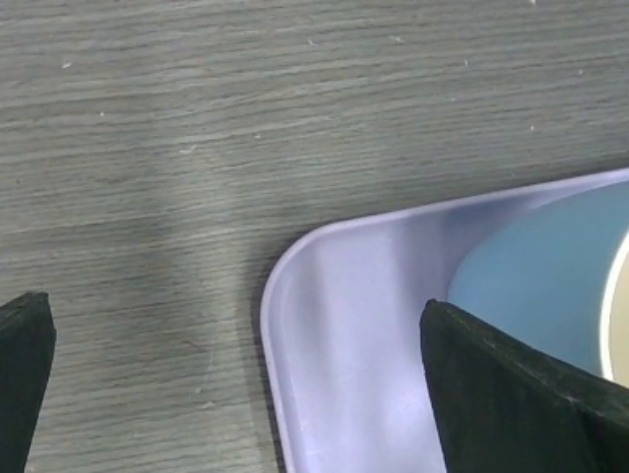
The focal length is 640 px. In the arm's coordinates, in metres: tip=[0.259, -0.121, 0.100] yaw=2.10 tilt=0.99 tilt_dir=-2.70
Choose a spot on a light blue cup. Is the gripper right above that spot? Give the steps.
Light blue cup: pixel (532, 282)
Going straight down, the gripper lands at: (204, 306)
Error right in the picture ≈ 0.083 m
Error up in the picture ≈ 0.008 m
Picture right, in the arm's axes = (cos(yaw), sin(yaw)) = (cos(2.10), sin(2.10)) = (-0.505, 0.863)
Picture up, in the arm's axes = (-sin(yaw), cos(yaw)) = (-0.863, -0.505)
Move = error right * picture right + error up * picture up = 0.083 * (-0.505, 0.863) + 0.008 * (-0.863, -0.505) = (-0.049, 0.068) m
Goal = tip + move = (0.259, -0.121) + (-0.049, 0.068) = (0.210, -0.053) m
Distance to move = sqrt((-0.049)^2 + 0.068^2) = 0.084 m
Lined up (within 0.02 m)? 0.084 >= 0.02, so no
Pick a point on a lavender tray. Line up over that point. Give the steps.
Lavender tray: pixel (346, 295)
Going straight down, the gripper lands at: (204, 306)
Error right in the picture ≈ 0.053 m
Error up in the picture ≈ 0.005 m
Picture right, in the arm's axes = (cos(yaw), sin(yaw)) = (cos(2.10), sin(2.10)) = (-0.505, 0.863)
Picture up, in the arm's axes = (-sin(yaw), cos(yaw)) = (-0.863, -0.505)
Move = error right * picture right + error up * picture up = 0.053 * (-0.505, 0.863) + 0.005 * (-0.863, -0.505) = (-0.031, 0.043) m
Goal = tip + move = (0.259, -0.121) + (-0.031, 0.043) = (0.228, -0.078) m
Distance to move = sqrt((-0.031)^2 + 0.043^2) = 0.053 m
Already lined up (within 0.02 m)? 0.053 >= 0.02, so no
